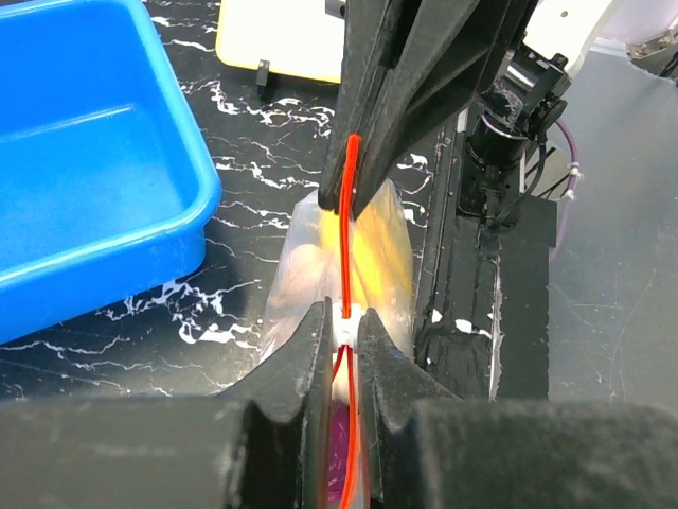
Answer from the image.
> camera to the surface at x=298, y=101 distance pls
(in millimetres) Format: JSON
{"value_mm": 577}
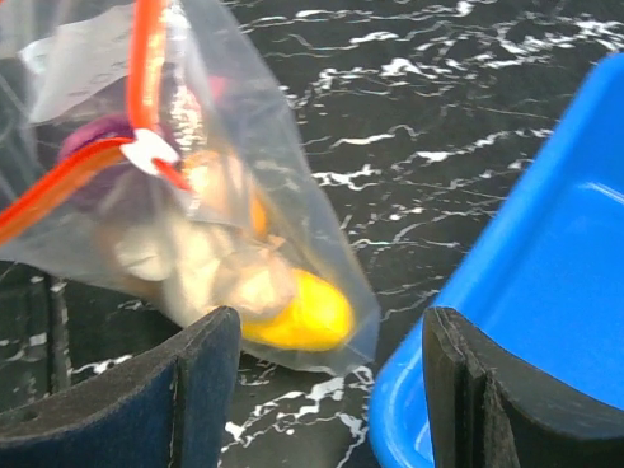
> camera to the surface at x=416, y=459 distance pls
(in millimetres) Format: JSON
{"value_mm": 265}
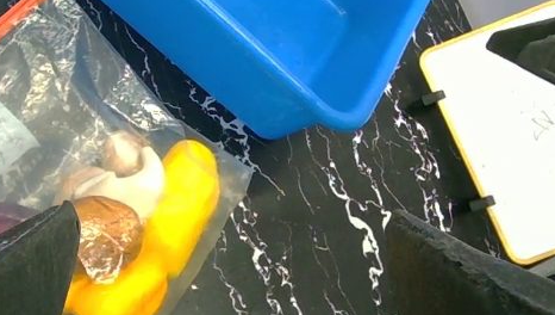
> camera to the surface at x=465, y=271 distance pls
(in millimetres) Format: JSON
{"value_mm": 98}
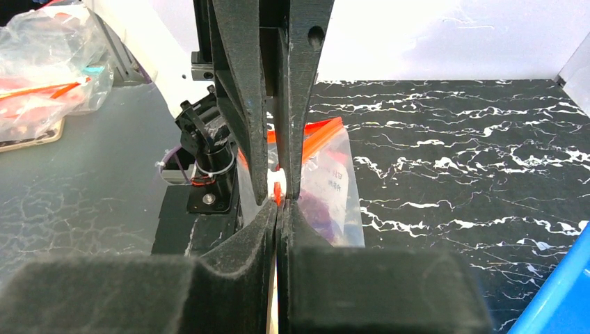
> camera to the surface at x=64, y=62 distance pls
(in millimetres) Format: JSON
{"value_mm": 618}
